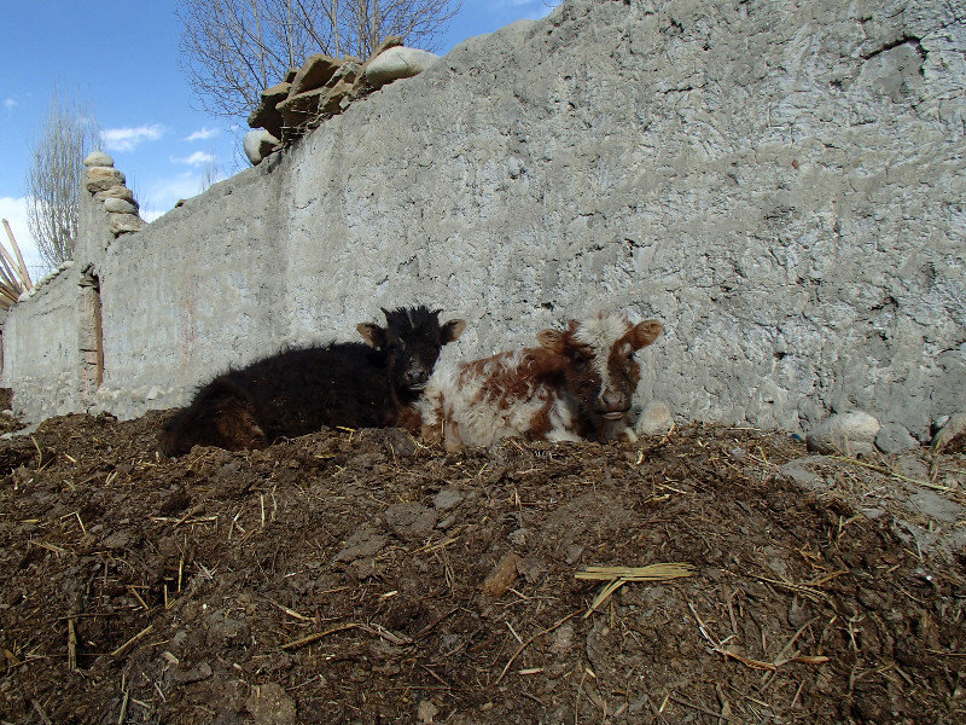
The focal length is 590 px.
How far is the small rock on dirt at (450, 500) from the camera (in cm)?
295.8
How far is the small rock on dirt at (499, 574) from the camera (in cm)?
229.7
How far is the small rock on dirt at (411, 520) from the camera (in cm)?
279.9
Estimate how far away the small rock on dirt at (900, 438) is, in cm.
309.2
